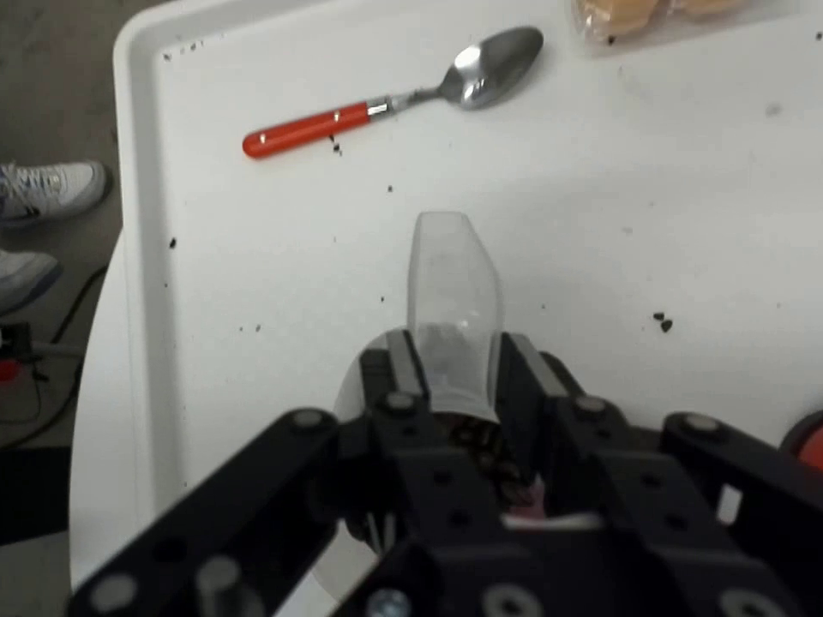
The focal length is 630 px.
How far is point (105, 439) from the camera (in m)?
0.423
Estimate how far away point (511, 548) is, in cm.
8.4
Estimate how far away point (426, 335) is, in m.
0.181
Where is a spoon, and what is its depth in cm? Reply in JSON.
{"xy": [492, 65], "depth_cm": 36.9}
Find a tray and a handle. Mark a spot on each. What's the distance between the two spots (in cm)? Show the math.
Tray: pixel (651, 191), depth ~ 34.5 cm
Handle: pixel (286, 135), depth ~ 40.4 cm
Gap in the image plane ~ 21.0 cm
Depth gap = 40.4 - 34.5 = 5.9 cm
Distance = sqrt(gap in the image plane**2 + depth gap**2) = sqrt(21.0**2 + 5.9**2) = 21.8 cm
